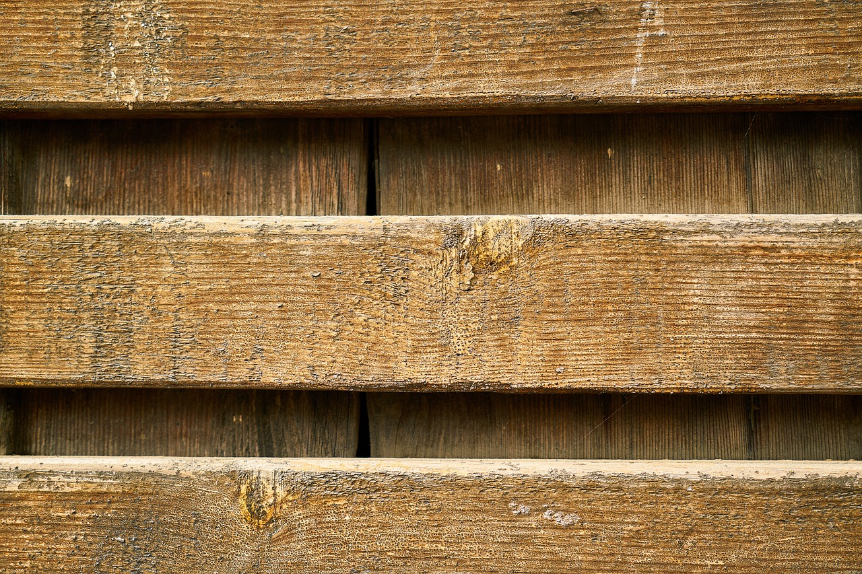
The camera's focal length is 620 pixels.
The span of the wood knot at 494,244 from edge to edge is 2.8 centimetres.
The depth at the wooden plank at 187,422 is 25.4 centimetres.
From where the picture was taken, the wood knot at 494,244 is about 23.1 centimetres away.
The camera sees the vertical wooden board at 564,163 at a depth of 25.2 centimetres.
The actual distance between the wooden plank at 187,422 and the vertical wooden board at 564,163 is close to 18.7 centimetres.
